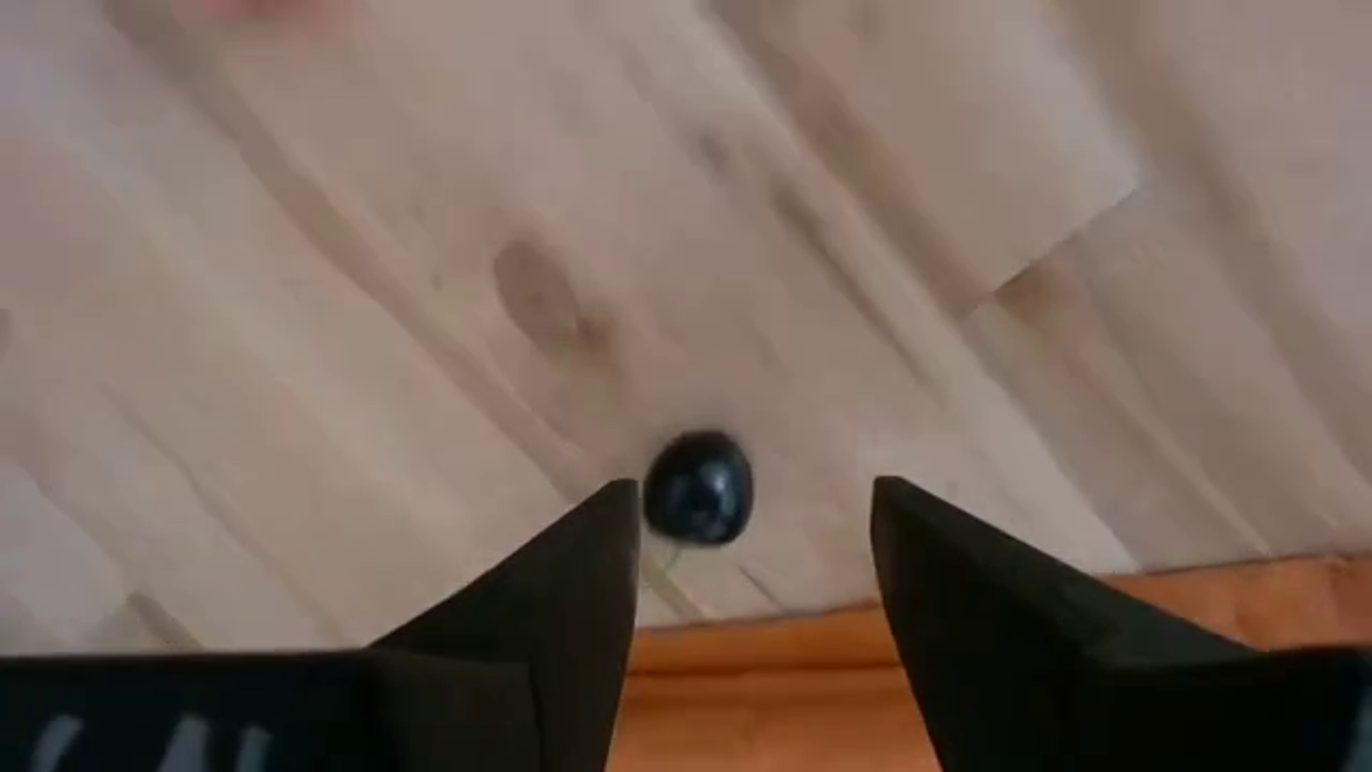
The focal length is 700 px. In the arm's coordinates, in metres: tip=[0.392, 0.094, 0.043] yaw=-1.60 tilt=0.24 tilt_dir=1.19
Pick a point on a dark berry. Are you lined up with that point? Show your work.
Dark berry: at (697, 492)
Spot straight below the gripper: (797, 412)
Error right in the picture ~ -0.019 m
Error up in the picture ~ -0.015 m
Picture right, in the arm's axes = (cos(yaw), sin(yaw)) = (cos(-1.60), sin(-1.60)) = (-0.029, -1.000)
Picture up, in the arm's axes = (-sin(yaw), cos(yaw)) = (1.000, -0.029)
Move = error right * picture right + error up * picture up = -0.019 * (-0.029, -1.000) + (-0.015) * (1.000, -0.029) = (-0.014, 0.019) m
Target = tip + move = (0.392, 0.094) + (-0.014, 0.019) = (0.378, 0.113) m
Distance to move = sqrt((-0.014)**2 + 0.019**2) = 0.024 m
Lined up (within 0.02 m)? 0.024 >= 0.02, so no
